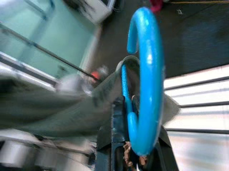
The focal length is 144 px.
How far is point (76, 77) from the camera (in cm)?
115.0
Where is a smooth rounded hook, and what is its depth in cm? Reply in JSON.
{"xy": [145, 78], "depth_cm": 4.7}
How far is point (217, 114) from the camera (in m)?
0.636
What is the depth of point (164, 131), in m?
0.072
